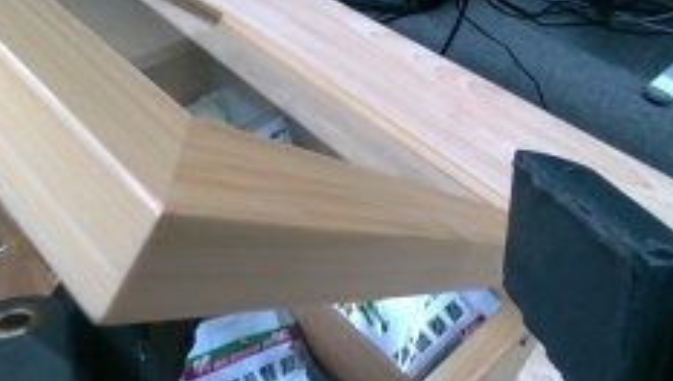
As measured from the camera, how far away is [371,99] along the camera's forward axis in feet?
1.428

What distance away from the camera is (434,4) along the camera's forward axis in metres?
1.819

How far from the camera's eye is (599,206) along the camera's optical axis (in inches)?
3.27

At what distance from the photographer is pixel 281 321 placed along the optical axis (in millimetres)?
242

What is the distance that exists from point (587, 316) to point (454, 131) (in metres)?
0.345

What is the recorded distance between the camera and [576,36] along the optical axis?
1.785 meters

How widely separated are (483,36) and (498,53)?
8.8 cm

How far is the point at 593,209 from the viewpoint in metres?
0.082

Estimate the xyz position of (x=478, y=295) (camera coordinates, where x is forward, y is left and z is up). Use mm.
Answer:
(257, -56, -42)

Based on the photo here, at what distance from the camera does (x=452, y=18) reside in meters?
1.793

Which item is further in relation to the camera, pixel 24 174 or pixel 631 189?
pixel 631 189

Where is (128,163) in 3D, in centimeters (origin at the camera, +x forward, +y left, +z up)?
(6.4, 2.2, 0.3)

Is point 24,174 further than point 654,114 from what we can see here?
No

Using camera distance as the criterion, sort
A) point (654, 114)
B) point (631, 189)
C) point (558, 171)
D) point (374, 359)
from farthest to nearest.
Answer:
point (654, 114)
point (631, 189)
point (374, 359)
point (558, 171)

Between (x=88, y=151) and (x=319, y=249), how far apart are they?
0.032 meters

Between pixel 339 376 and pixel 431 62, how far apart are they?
0.296 m

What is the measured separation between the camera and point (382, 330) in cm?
24.8

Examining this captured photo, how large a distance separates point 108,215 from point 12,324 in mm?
17

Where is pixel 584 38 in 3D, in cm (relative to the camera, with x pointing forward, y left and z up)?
(177.2, -69.4, 42.7)

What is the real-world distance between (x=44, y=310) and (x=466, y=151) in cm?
35.9

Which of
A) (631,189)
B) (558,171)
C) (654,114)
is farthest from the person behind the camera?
(654,114)

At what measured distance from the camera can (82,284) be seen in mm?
65

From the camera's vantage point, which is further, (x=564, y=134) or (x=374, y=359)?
(x=564, y=134)
